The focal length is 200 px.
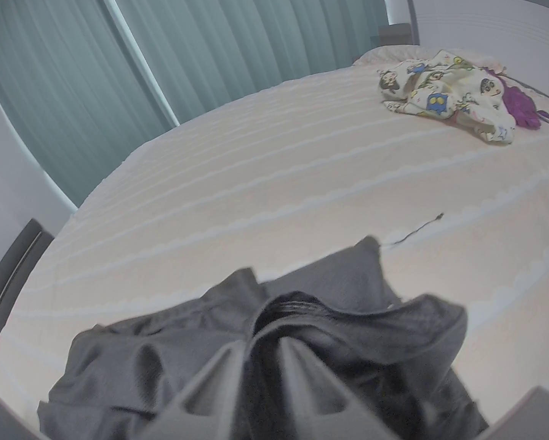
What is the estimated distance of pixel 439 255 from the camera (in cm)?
12.4

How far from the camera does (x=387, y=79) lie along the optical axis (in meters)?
0.322

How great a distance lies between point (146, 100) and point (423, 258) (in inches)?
69.53

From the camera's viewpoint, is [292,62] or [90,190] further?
[90,190]

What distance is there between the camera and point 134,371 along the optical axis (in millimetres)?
77

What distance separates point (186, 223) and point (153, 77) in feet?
4.990

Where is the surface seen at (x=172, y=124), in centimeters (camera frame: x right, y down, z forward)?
(-77.2, -75.9, 134.7)

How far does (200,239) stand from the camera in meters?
0.213

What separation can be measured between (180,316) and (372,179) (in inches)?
8.74

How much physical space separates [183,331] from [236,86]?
156.6 centimetres

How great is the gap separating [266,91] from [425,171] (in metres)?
0.992

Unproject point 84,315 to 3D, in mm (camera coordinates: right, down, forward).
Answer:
(-252, 122, 173)

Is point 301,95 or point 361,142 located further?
point 301,95

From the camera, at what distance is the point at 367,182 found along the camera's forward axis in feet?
0.670

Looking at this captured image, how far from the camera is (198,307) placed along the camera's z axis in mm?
119

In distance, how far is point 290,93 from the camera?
701mm

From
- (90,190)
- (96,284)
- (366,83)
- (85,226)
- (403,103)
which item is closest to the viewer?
(96,284)

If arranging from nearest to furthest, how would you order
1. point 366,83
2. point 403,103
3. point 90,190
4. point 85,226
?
point 403,103, point 85,226, point 366,83, point 90,190

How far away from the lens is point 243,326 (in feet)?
0.337

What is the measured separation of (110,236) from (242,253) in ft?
1.009

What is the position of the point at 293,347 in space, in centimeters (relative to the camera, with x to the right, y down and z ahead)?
(0.9, 5.6, 7.7)

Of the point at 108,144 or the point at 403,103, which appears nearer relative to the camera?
the point at 403,103

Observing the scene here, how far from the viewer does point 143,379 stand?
0.250 feet
